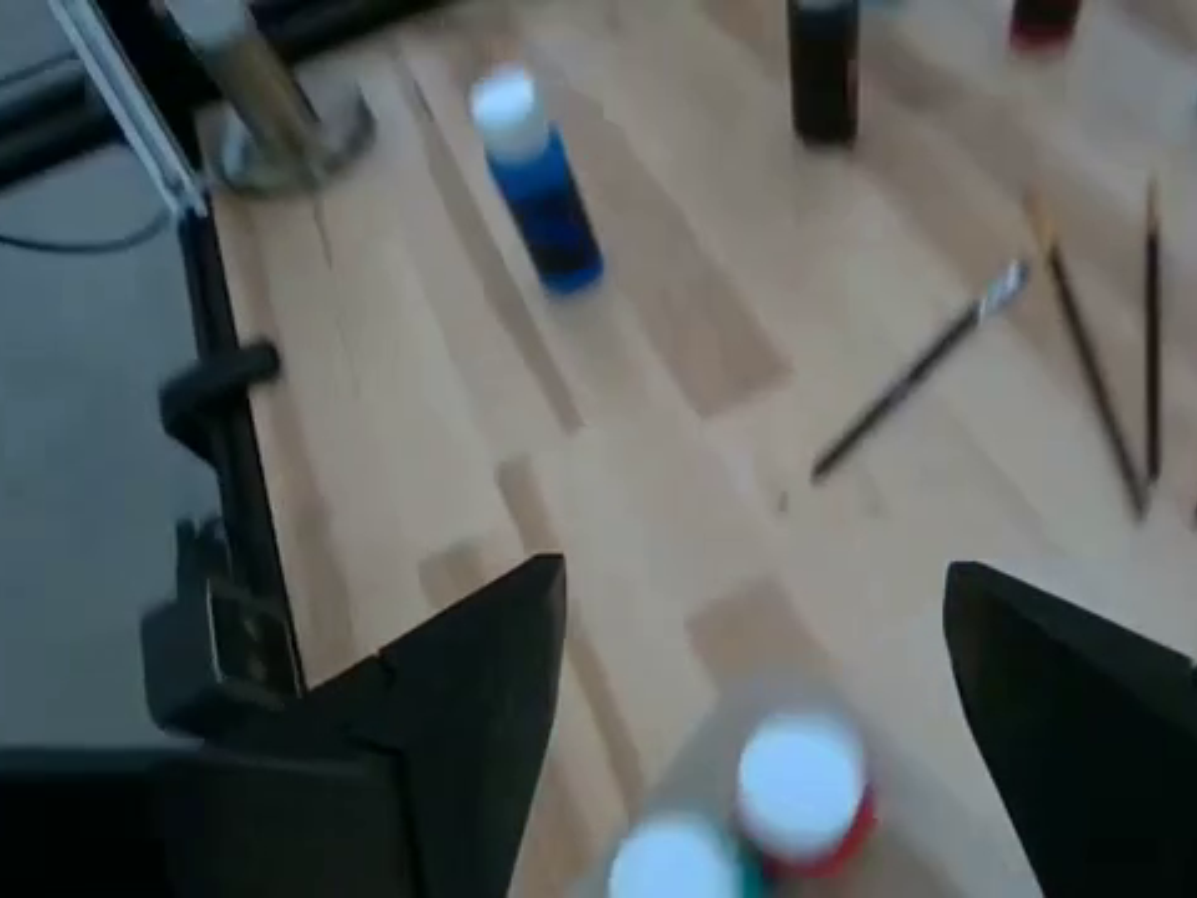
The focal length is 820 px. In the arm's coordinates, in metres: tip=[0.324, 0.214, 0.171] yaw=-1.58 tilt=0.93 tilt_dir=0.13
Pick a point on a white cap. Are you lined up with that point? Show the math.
White cap: pixel (801, 779)
Spot straight below the gripper: (806, 737)
Error right in the image ≈ -0.002 m
Error up in the image ≈ -0.009 m
Image right, in the arm's axes = (cos(yaw), sin(yaw)) = (cos(-1.58), sin(-1.58)) = (-0.009, -1.000)
Image up, in the arm's axes = (-sin(yaw), cos(yaw)) = (1.000, -0.009)
Move = error right * image right + error up * image up = -0.002 * (-0.009, -1.000) + (-0.009) * (1.000, -0.009) = (-0.009, 0.002) m
Target = tip + move = (0.324, 0.214) + (-0.009, 0.002) = (0.315, 0.216) m
Distance to move = sqrt((-0.009)^2 + 0.002^2) = 0.009 m
Lined up (within 0.02 m)? 0.009 < 0.02, so yes
